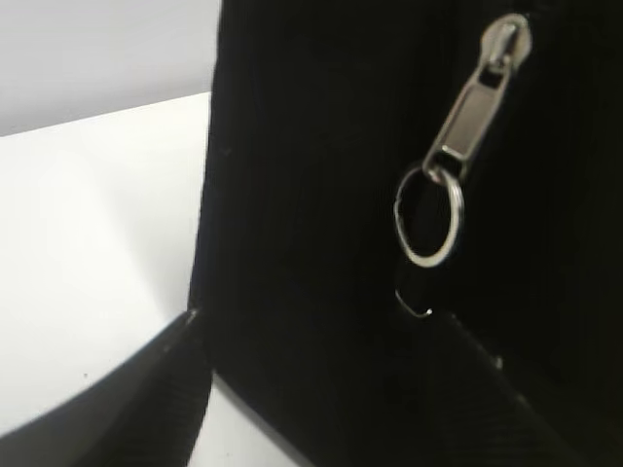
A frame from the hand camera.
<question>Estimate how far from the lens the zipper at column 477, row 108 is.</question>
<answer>100mm</answer>
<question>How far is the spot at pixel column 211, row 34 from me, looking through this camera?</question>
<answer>373mm</answer>
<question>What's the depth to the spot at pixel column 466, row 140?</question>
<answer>103mm</answer>
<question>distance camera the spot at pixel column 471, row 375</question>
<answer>94mm</answer>
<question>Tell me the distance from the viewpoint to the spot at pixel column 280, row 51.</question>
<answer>114mm</answer>
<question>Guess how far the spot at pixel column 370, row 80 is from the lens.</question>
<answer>109mm</answer>
